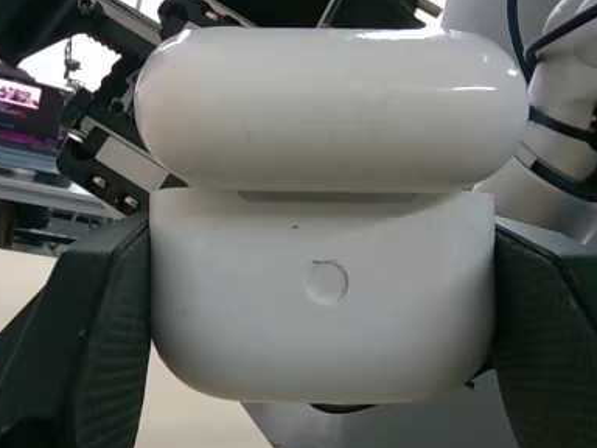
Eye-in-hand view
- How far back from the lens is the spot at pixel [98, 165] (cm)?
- 16.9 centimetres
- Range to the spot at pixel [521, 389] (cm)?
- 8.4 centimetres
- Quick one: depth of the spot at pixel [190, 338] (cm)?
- 8.7 centimetres
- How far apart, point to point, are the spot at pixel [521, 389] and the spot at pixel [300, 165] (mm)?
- 42 millimetres
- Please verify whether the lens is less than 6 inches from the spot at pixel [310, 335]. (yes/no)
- Yes
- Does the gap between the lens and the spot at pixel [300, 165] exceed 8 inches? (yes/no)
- No
